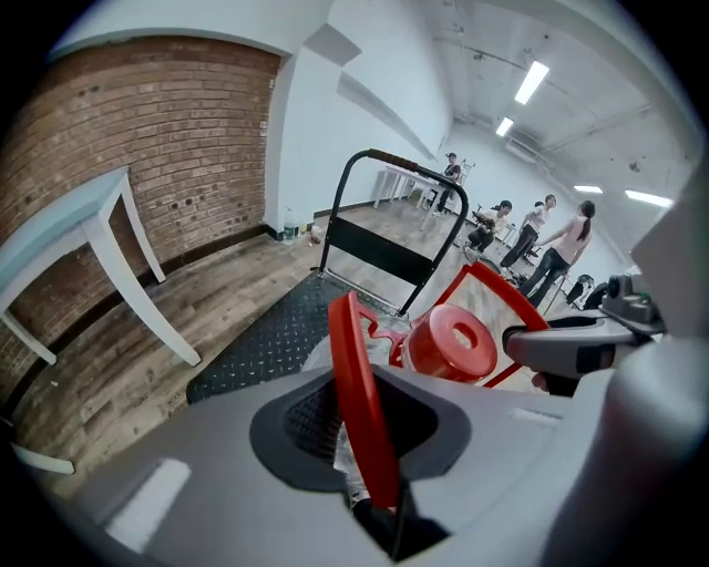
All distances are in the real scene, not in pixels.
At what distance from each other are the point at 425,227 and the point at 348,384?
3027 mm

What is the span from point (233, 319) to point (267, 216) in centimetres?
91.8

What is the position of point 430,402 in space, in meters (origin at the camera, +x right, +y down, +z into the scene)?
(0.032, 0.049, 0.056)

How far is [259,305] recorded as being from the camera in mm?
865

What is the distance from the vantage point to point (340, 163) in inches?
63.20

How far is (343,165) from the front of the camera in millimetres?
1660

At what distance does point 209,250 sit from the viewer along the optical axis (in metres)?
0.999

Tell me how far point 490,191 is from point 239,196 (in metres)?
5.841

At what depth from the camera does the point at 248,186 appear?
3.321ft

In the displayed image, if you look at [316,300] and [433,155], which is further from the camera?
[433,155]

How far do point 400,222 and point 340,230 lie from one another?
2.079 m

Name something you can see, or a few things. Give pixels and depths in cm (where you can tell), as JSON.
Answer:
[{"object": "cap", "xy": [451, 341]}, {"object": "cart deck", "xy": [267, 338], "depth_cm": 58.3}, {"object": "white table", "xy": [101, 232]}]

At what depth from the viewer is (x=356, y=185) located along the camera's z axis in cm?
207.2

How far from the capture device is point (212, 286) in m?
0.846

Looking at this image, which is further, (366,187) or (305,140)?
(366,187)

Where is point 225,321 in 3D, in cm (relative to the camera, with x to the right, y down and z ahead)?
(-66.2, 20.0, 73.4)

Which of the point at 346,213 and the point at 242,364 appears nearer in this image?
the point at 242,364

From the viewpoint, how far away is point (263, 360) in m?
0.521
